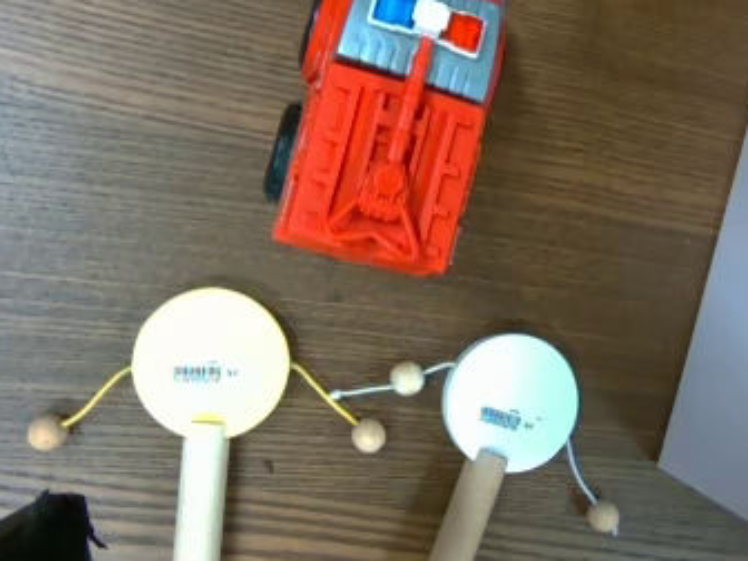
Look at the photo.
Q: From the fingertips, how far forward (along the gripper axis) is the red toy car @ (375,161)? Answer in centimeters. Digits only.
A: 10.9
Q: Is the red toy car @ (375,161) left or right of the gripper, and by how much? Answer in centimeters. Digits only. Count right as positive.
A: -1.7
